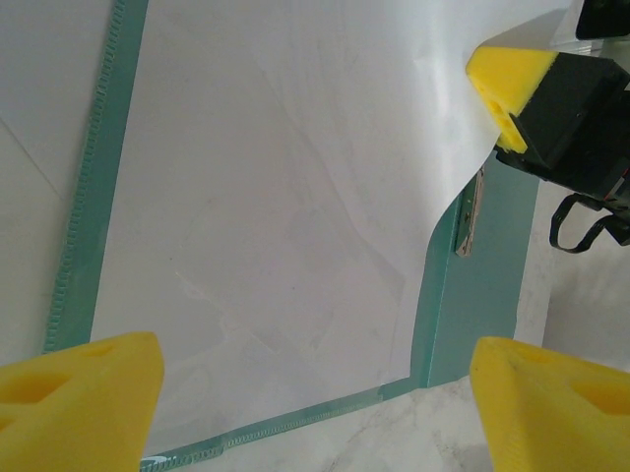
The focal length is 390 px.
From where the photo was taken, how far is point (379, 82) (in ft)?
0.68

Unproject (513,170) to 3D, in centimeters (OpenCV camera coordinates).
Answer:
(20.5, -6.5, 39.3)

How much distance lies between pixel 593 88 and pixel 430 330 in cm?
18.4

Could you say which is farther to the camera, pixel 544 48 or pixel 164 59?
pixel 544 48

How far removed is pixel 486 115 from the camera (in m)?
0.22

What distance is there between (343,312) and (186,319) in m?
0.09

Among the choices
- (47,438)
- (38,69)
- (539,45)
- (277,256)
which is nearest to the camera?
(47,438)

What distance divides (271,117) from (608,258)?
2.185 ft

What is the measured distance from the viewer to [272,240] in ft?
0.54

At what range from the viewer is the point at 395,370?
25.8cm

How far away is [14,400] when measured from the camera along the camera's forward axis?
0.226 feet

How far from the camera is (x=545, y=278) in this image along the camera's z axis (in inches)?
22.03

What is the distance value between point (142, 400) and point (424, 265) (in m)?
0.22

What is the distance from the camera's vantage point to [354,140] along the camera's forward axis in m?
0.20

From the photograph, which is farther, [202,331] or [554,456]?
[202,331]

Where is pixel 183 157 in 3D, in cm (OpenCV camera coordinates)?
(-4.5, -2.6, 13.2)

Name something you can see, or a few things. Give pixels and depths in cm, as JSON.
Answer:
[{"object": "sheet", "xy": [285, 187], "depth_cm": 16.8}]

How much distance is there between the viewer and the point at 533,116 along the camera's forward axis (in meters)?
0.20
